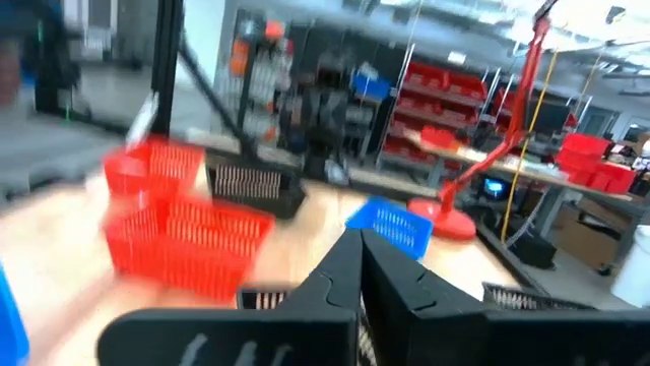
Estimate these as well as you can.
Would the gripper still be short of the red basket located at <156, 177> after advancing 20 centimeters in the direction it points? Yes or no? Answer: Yes.
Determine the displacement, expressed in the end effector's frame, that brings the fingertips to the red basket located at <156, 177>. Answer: 25.3 centimeters to the left, then 9.6 centimeters down, then 34.3 centimeters forward.
